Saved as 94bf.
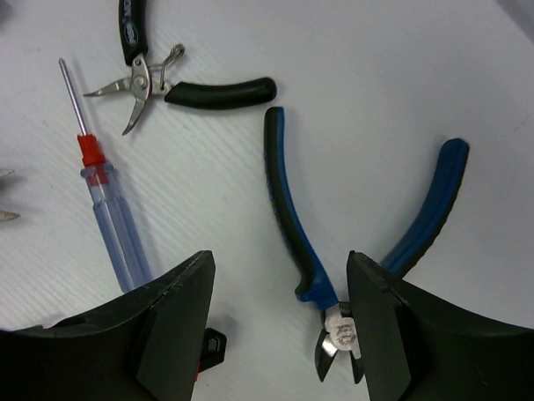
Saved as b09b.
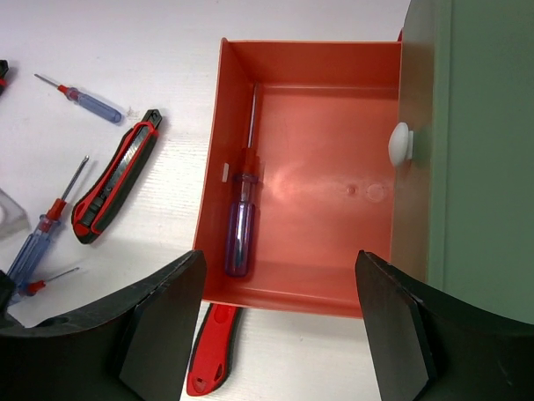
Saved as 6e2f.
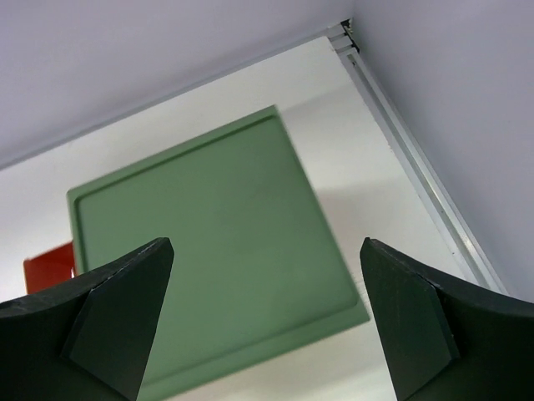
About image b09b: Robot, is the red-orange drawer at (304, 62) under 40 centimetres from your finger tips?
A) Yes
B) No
A

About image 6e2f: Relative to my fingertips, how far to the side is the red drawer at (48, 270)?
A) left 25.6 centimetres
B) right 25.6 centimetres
A

